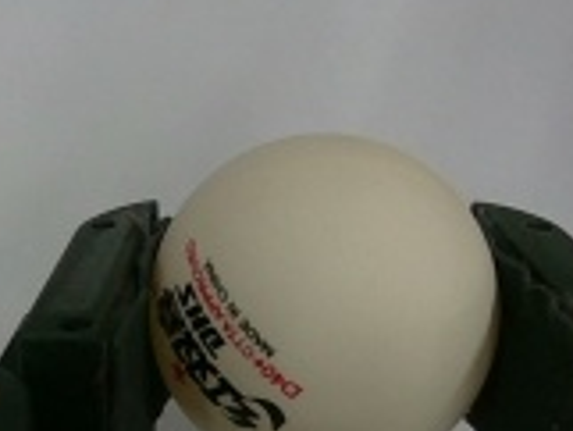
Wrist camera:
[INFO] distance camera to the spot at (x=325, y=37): 0.179 m
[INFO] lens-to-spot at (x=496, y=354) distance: 0.085 m
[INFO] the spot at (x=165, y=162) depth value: 0.158 m
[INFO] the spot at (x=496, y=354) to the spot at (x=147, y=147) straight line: 0.095 m
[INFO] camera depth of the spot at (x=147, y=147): 0.159 m
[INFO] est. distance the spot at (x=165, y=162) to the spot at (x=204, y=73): 0.025 m
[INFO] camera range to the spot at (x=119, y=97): 0.165 m
